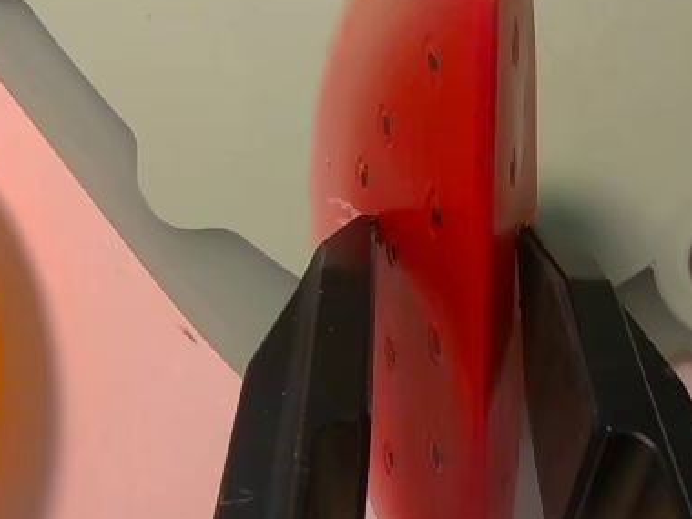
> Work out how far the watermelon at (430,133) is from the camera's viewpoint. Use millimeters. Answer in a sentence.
The watermelon at (430,133) is at a depth of 108 mm.
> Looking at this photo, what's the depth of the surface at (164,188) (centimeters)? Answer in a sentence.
The camera is separated from the surface at (164,188) by 21.4 cm.
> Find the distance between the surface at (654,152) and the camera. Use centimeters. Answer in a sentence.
Looking through the camera, the surface at (654,152) is about 16.6 cm away.
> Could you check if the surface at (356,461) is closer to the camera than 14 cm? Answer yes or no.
Yes
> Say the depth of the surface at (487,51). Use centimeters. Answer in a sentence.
The distance from the camera to the surface at (487,51) is 9.3 cm.
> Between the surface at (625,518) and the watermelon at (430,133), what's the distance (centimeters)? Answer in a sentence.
The vector from the surface at (625,518) to the watermelon at (430,133) has a length of 5.8 cm.
